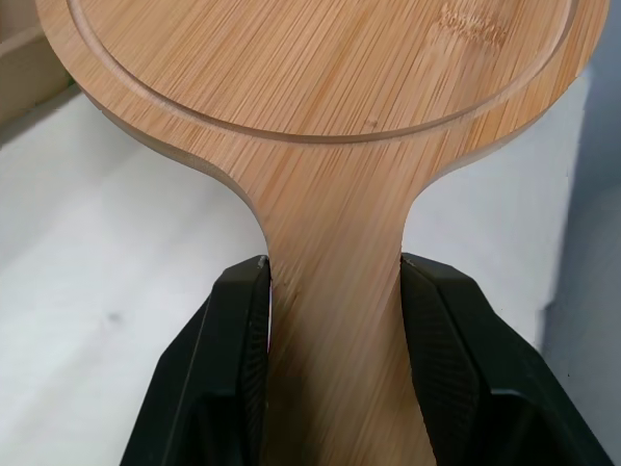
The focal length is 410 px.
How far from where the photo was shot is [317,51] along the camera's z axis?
0.394ft

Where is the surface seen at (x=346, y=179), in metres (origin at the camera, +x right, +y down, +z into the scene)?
(0.009, -0.014, 0.105)

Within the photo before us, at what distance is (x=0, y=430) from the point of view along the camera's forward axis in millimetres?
160

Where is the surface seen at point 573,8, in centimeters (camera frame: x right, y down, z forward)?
(8.2, -7.0, 12.7)

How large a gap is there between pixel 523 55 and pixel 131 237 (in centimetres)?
18.3

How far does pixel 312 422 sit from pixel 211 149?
0.071 metres

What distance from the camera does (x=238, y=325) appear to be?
6.8 centimetres

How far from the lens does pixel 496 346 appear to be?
2.53 inches

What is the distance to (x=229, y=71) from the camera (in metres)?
0.116

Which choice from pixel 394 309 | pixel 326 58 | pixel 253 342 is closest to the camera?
pixel 253 342

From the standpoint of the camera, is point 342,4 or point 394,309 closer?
point 394,309

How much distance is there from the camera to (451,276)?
0.260 ft

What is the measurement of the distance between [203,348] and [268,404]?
0.093ft

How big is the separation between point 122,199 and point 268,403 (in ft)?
0.527

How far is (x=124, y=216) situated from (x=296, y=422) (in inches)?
6.30

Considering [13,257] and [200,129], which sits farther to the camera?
[13,257]

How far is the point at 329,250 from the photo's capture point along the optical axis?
0.098m

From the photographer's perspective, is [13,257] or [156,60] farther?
[13,257]

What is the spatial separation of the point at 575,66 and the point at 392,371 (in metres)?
0.107

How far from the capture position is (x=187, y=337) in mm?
68

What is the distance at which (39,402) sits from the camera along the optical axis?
16.8 centimetres

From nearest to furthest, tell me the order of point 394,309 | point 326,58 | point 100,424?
point 394,309
point 326,58
point 100,424

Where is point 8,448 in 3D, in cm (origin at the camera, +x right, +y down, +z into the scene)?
(-11.9, 8.5, 15.9)
